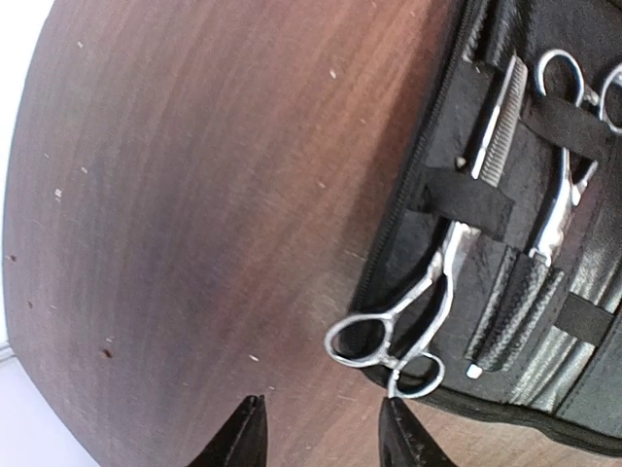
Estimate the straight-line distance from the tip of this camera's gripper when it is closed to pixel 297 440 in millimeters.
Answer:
118

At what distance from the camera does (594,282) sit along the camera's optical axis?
11.2 cm

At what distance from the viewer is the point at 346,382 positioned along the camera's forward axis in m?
0.166

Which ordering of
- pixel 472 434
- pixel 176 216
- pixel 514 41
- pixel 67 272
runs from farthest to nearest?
1. pixel 67 272
2. pixel 176 216
3. pixel 472 434
4. pixel 514 41

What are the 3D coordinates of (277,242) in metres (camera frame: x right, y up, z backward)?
(-0.021, 0.000, -0.166)

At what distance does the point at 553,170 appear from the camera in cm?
11.0

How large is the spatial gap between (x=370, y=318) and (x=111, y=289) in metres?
0.204

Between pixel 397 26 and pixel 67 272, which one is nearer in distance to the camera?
pixel 397 26

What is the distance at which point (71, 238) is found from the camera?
0.235m

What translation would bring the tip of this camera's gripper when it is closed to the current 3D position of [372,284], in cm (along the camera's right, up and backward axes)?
(2.2, 3.5, -4.8)

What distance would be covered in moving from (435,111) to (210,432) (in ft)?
0.826

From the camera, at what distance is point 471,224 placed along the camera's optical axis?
11.9 centimetres

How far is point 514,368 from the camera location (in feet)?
0.420

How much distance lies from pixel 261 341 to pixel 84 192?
0.191 m

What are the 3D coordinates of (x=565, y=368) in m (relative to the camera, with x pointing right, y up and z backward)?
(0.120, -0.061, -0.121)

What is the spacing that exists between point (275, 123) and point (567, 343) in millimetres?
180

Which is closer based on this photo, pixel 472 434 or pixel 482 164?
pixel 482 164

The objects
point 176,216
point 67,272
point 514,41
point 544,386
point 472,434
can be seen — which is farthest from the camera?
point 67,272

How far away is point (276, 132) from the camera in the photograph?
15.8 cm

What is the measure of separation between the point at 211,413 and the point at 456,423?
0.164 metres

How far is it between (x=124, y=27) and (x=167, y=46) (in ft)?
0.209

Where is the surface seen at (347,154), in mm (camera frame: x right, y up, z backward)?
(13, 41, -148)

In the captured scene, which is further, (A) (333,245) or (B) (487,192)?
(A) (333,245)

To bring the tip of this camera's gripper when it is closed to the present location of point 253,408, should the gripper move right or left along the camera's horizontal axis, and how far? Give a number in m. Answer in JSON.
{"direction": "left", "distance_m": 0.020}

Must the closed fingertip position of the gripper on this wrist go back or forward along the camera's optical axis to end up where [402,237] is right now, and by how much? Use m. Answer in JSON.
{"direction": "forward", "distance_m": 0.040}

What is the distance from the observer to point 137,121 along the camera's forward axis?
188 millimetres

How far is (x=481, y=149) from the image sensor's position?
4.45 inches
